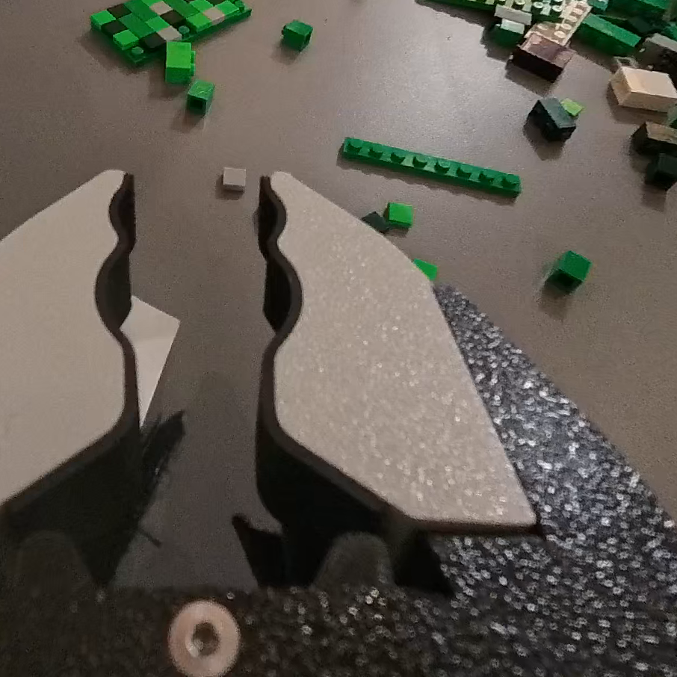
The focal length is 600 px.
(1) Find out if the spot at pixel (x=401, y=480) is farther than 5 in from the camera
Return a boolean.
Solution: False
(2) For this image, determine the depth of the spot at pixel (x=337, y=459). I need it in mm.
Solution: 74 mm.
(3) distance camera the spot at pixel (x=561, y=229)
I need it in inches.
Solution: 9.1 in.
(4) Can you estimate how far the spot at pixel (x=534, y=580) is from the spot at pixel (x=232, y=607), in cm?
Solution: 3.0 cm.
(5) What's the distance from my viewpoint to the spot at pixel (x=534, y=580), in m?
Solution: 0.069 m.
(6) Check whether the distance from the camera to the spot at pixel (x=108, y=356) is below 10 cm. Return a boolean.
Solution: True
